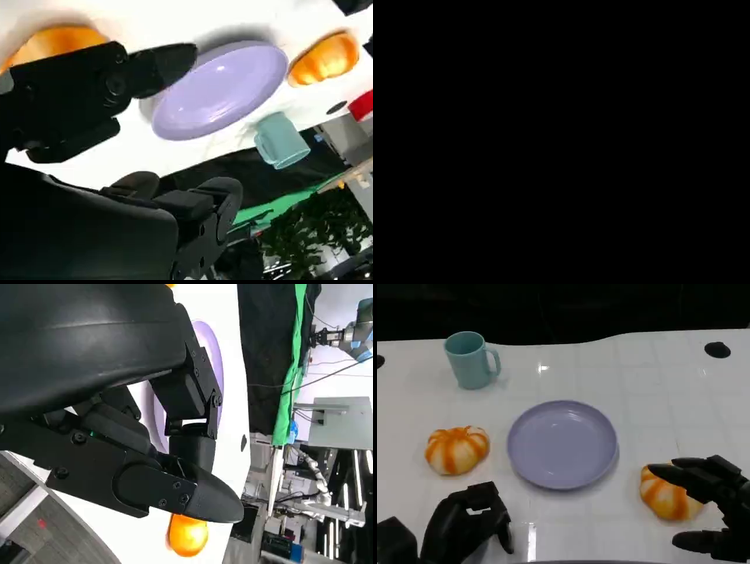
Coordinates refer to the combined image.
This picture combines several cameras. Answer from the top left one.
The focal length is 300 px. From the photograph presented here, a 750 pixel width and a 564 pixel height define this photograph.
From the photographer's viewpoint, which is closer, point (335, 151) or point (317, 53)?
point (317, 53)

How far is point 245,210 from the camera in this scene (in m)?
1.08

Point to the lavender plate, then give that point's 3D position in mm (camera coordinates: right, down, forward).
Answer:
[222,90], at (51, -71, 432)

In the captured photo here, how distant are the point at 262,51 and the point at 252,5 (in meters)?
0.06

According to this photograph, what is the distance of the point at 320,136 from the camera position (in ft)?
4.07

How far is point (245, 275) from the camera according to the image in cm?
341.2

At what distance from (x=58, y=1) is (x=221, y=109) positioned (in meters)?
0.30

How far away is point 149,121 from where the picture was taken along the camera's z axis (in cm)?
42.6

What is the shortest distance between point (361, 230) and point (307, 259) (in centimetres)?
86.3

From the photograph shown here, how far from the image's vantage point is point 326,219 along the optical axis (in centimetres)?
426.7

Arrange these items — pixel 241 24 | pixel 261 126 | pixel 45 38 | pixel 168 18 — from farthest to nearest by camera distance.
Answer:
pixel 261 126 > pixel 241 24 > pixel 168 18 > pixel 45 38

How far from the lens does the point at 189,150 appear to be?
587 mm

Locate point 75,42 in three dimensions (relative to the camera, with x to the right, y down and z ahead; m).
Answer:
(-0.085, -0.075, 0.230)

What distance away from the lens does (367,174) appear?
2.33 metres

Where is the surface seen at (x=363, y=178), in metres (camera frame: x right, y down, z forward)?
(1.371, 0.296, 2.302)

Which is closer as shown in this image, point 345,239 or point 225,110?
point 225,110

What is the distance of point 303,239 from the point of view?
14.461 feet

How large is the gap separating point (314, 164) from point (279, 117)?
67.8 centimetres
